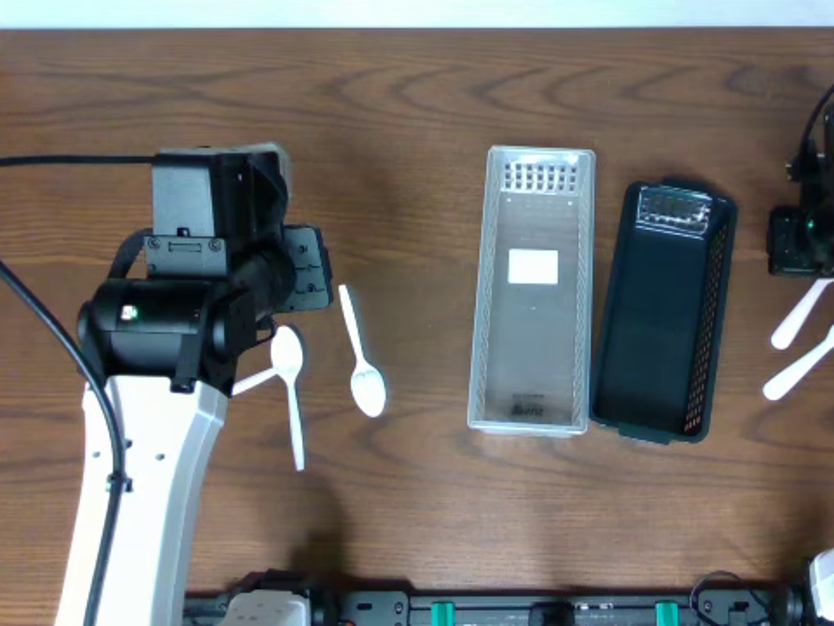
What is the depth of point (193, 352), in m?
0.433
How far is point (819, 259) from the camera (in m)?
0.772
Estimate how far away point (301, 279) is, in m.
0.616
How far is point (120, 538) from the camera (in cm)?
40.3
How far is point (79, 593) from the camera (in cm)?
39.6
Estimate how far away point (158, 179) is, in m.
0.477
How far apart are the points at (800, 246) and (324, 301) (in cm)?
46.5
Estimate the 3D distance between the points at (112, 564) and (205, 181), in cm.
22.0
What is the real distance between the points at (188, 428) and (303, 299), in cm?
20.5
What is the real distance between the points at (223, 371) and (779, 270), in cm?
55.0
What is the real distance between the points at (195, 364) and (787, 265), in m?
0.574
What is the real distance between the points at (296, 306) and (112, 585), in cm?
26.9
